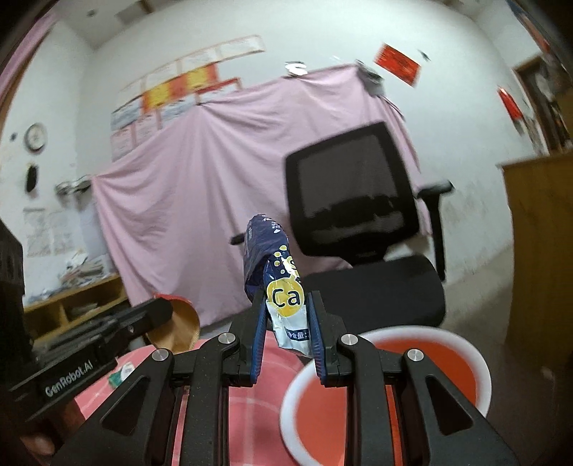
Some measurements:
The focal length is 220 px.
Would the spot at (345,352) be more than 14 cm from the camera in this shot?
No.
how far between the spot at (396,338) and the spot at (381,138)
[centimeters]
64.5 cm
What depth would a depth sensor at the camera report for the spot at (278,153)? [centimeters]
About 108.5 cm from the camera.
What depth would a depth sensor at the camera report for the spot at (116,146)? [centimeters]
105.9 cm.
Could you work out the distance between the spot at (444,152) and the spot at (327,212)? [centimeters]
The distance is about 107.7 cm.
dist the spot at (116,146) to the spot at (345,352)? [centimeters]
My estimate is 165.5 cm.
